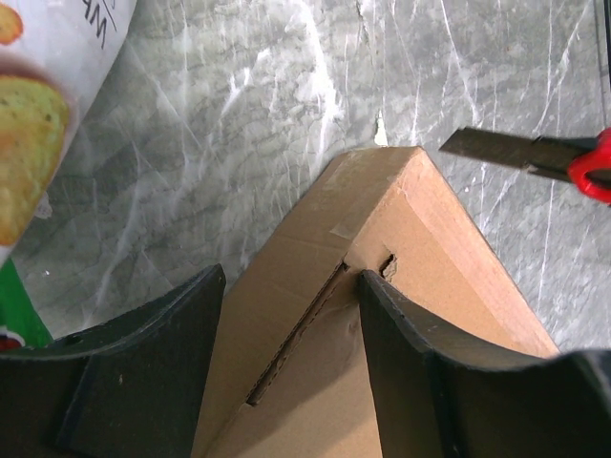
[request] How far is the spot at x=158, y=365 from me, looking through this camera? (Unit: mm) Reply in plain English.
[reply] About 86 millimetres.
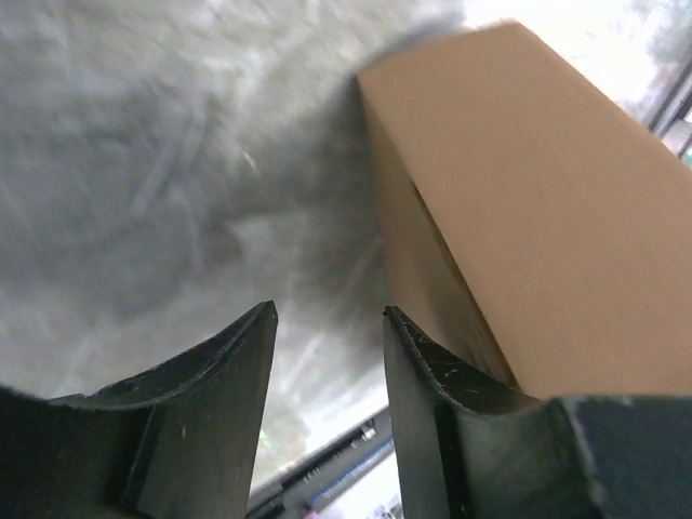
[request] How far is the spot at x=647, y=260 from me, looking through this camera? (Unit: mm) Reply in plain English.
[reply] About 111 millimetres.
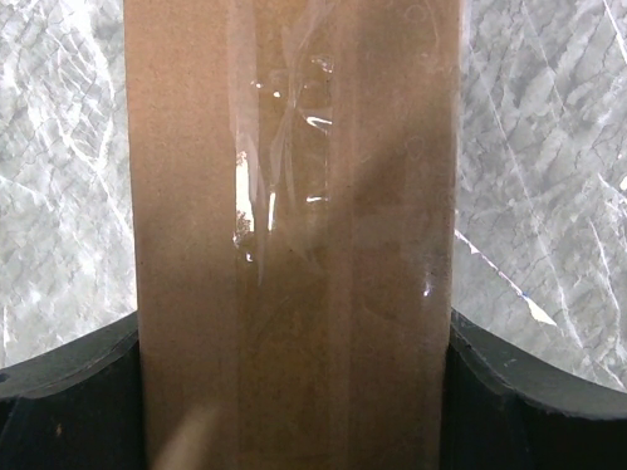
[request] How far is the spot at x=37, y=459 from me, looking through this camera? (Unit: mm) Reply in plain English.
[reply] About 64 millimetres.
